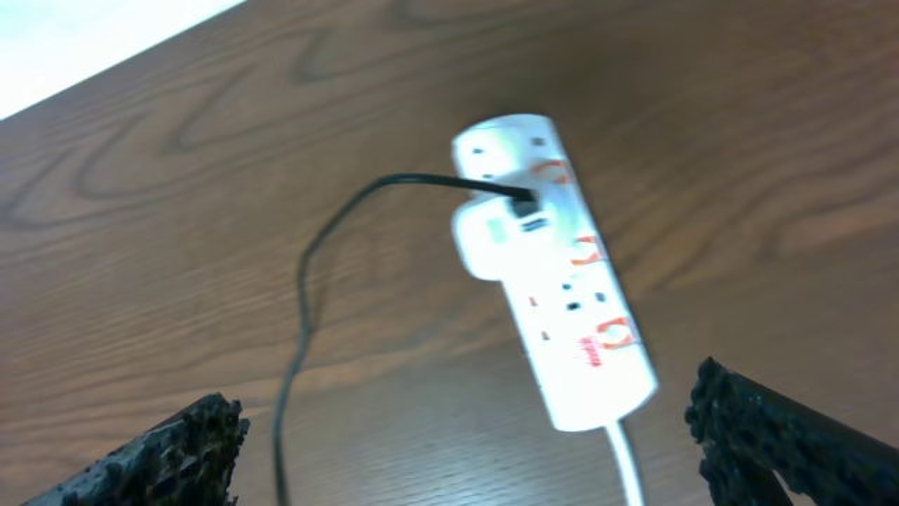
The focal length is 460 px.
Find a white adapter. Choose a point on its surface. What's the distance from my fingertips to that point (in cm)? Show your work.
Where the fingertips would meet: at (444, 418), depth ≈ 9.5 cm
White adapter: at (528, 248), depth ≈ 26.6 cm
Forward = object depth - fingertip depth = 26.6 - 9.5 = 17.1 cm
Right of the fingertips ≈ 4.9 cm
Down from the fingertips ≈ -3.6 cm
Distance = √(forward² + right² + down²) = √(17.1² + 4.9² + (-3.6)²) = 18.1 cm
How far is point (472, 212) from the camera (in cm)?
27.5
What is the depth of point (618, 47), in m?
0.331
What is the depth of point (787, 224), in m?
0.290
